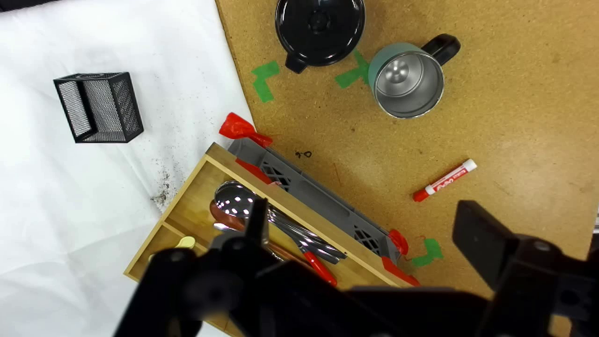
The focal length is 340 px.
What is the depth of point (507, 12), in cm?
50.4
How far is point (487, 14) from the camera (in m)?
0.51
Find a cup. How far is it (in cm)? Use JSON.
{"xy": [406, 81], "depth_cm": 54.4}
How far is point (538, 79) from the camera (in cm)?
53.6
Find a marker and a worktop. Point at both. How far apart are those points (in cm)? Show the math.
Marker: pixel (446, 181), depth ≈ 60.6 cm
Worktop: pixel (519, 112), depth ≈ 55.9 cm
Gap in the image plane ≈ 15.1 cm
Depth gap = 60.6 − 55.9 = 4.7 cm
Distance = √(gap in the image plane² + depth gap²) = √(15.1² + 4.7²) = 15.8 cm
